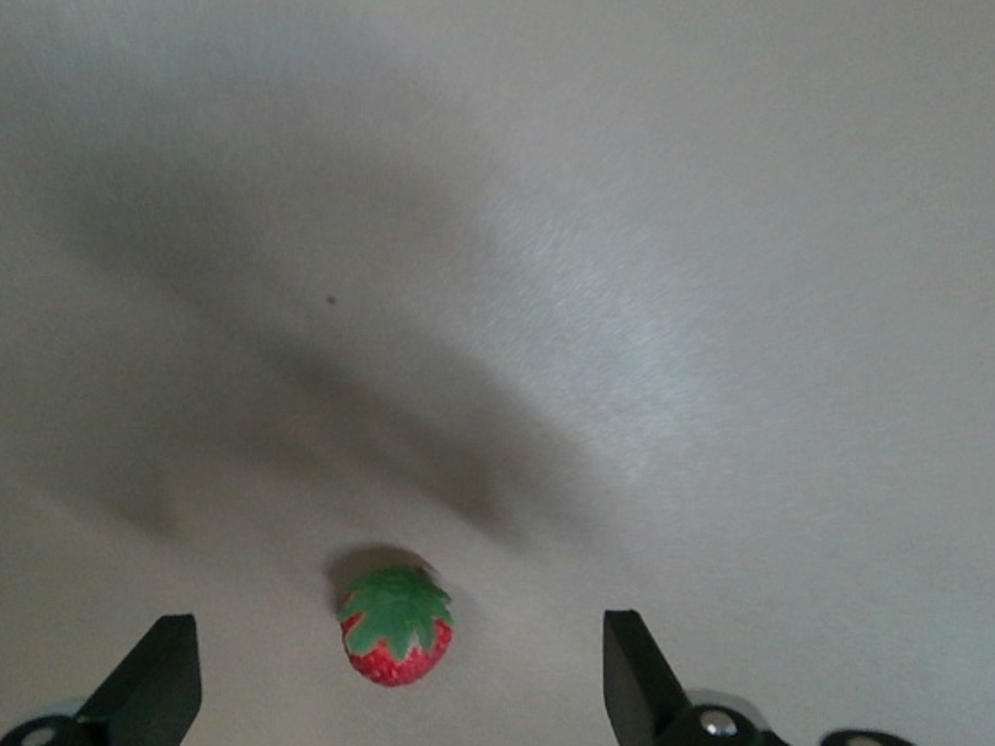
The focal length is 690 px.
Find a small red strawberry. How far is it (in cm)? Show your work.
Location: (394, 615)
Opposite edges: (386, 568), (409, 682)
Apparent size = sqrt((409 - 386)**2 + (682 - 568)**2) = 116 px
Real size ~ 2.9 cm
Distance = focal length * real size / apparent size = 690 * 2.9 / 116 = 17.2 cm
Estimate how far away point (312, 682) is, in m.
0.205
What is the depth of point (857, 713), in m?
0.212
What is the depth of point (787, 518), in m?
0.198
